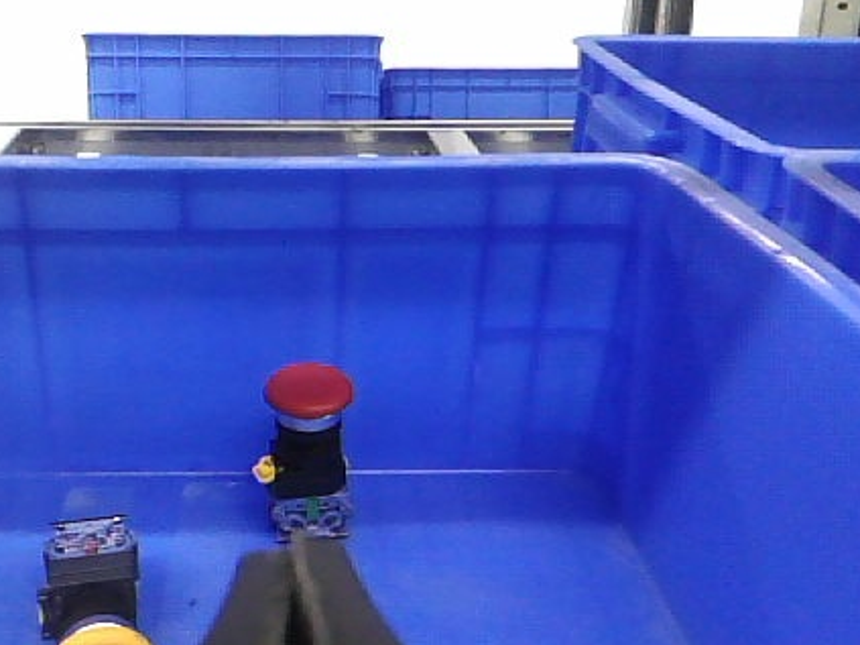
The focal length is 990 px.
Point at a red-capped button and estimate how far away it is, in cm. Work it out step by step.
Pixel: (310, 391)
Edges: (265, 390), (352, 390)
Size in the image = 352 - 265 = 87 px
Actual size ≈ 3.5 cm
Distance = focal length * actual size / size in the image = 990 * 3.5 / 87 = 39.8 cm
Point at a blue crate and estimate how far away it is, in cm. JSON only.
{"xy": [635, 426], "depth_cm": 42.9}
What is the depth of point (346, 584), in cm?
10.1
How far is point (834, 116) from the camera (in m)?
0.647
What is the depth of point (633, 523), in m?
0.428
